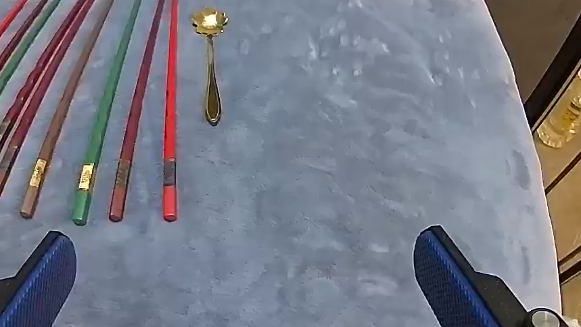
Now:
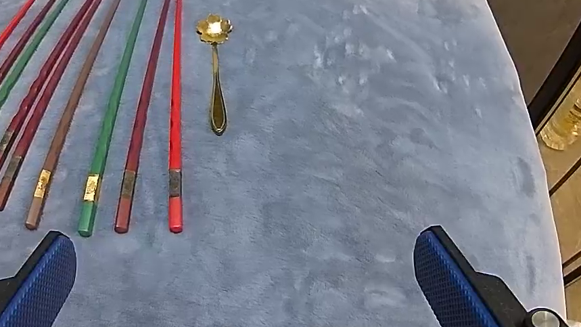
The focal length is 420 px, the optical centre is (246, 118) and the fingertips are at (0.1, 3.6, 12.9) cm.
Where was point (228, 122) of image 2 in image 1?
[222, 113]
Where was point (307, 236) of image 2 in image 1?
[299, 225]
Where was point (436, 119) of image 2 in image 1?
[430, 110]
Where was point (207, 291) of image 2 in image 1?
[199, 279]
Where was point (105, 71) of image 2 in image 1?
[100, 63]
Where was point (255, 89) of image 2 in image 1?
[249, 80]
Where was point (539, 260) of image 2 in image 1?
[534, 250]
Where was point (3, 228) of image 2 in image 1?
out of view
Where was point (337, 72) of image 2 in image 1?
[332, 64]
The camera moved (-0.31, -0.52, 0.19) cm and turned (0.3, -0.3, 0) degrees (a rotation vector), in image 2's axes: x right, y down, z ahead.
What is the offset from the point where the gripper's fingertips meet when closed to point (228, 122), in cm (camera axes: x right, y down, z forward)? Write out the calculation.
Same point in image 1: (222, 113)
Lens distortion: small
Corrected for the turn = (222, 113) rotated by (-0.3, 0.3, 0) degrees = (224, 115)
Parallax in y = 115 - 122 = -7 px, too small to triangulate
Estimated depth ~ 28.9 cm
Right of the camera = (x - centre x) * depth / focal length = (228 - 246) * 28.9 / 420 = -1.2 cm
Down from the camera = (y - centre y) * depth / focal length = (122 - 118) * 28.9 / 420 = 0.3 cm
Offset = (right, down, depth) - fingertips = (-1.2, 0.3, 28.9) - (0.1, 3.6, 12.9) = (-1.3, -3.3, 16.0) cm
Between the fingers? no
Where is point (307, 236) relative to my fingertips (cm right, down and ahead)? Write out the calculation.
Same point in image 1: (299, 225)
Lens distortion: small
Corrected for the turn = (299, 225) rotated by (-0.3, 0.3, 0) degrees = (301, 227)
Parallax in y = 227 - 236 = -9 px, too small to triangulate
Estimated depth ~ 23.8 cm
Right of the camera ~ 3.5 cm
Down from the camera ~ 6.9 cm
Offset = (right, down, depth) - fingertips = (3.5, 6.9, 23.8) - (0.1, 3.6, 12.9) = (3.4, 3.3, 10.9) cm
Between the fingers? no
